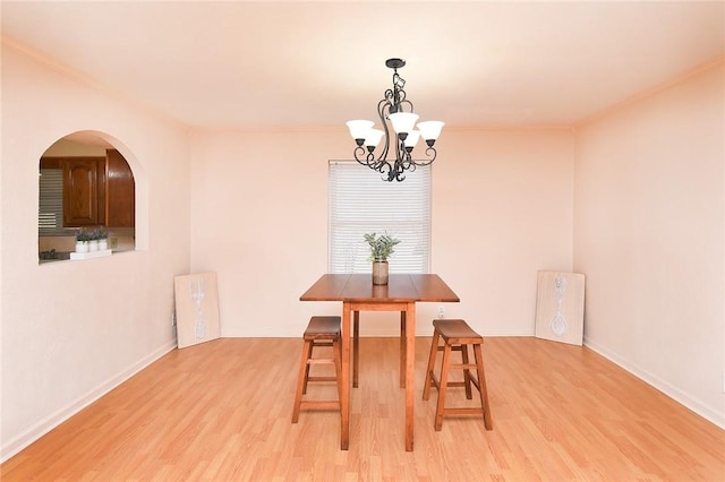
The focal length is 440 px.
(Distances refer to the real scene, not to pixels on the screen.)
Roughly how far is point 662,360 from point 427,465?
227 cm

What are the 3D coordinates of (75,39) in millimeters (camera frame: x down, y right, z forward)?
(-1156, -1641, 2498)

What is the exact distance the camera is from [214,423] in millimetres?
2875

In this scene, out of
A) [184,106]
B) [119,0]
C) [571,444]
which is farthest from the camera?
[184,106]

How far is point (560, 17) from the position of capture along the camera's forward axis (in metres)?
2.24

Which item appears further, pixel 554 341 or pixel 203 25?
pixel 554 341

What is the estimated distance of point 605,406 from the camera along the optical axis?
314 cm

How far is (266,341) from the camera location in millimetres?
4859

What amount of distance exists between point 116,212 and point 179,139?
3.30ft

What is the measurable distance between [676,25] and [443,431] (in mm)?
2681

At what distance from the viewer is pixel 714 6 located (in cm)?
213

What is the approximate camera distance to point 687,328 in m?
3.17

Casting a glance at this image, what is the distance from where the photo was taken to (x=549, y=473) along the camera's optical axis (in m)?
2.31

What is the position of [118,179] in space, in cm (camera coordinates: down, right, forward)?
(-61, -240, 429)

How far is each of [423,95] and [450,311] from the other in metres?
2.48

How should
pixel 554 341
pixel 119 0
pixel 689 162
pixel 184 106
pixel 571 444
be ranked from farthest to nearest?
pixel 554 341 > pixel 184 106 > pixel 689 162 > pixel 571 444 > pixel 119 0

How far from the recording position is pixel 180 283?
4.57 m

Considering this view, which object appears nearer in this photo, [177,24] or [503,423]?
[177,24]

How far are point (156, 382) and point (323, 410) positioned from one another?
4.99ft

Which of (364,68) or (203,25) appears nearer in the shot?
(203,25)

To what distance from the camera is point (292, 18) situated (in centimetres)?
227

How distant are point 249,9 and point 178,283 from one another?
10.4ft

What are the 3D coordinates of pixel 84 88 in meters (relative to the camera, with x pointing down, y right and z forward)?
(-1.10, -2.00, 3.15)
